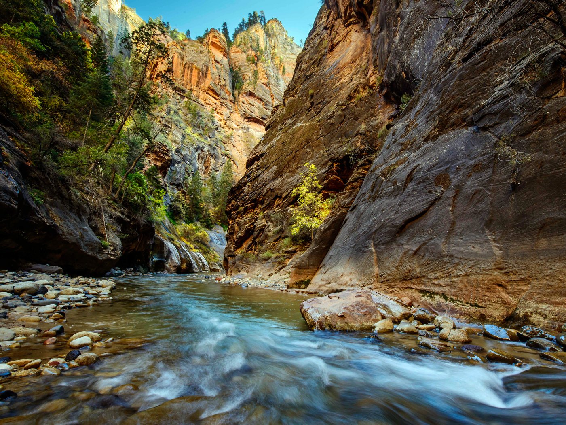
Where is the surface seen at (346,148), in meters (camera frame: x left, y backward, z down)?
(-4.30, -16.48, -4.30)

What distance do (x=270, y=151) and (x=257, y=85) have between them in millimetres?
63309

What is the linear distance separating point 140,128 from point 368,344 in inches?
759

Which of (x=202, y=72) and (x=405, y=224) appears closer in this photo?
(x=405, y=224)

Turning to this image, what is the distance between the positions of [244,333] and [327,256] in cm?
641

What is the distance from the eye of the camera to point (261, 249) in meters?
19.9

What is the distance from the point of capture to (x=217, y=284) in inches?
588

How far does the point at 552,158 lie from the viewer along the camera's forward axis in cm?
443

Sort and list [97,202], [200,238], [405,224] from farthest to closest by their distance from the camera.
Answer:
[200,238]
[97,202]
[405,224]

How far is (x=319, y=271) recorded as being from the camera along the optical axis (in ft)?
36.3

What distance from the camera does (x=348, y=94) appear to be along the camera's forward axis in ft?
61.9

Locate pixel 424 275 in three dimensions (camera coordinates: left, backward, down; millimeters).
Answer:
(-3541, -6117, 1586)

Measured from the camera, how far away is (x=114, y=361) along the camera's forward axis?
3275mm

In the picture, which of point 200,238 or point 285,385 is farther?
point 200,238

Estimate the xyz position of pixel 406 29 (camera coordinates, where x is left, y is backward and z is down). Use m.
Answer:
(-5.96, -11.73, -8.80)

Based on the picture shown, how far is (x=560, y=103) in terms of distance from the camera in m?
4.68

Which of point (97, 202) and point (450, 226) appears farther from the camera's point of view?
point (97, 202)

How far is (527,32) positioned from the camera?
5789 mm

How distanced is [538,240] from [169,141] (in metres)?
50.4

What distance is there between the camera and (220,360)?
12.3 feet

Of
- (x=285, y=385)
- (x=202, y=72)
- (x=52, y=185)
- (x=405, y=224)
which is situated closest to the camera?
(x=285, y=385)

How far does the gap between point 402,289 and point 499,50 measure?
22.6 ft

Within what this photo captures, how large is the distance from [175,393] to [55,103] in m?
21.0
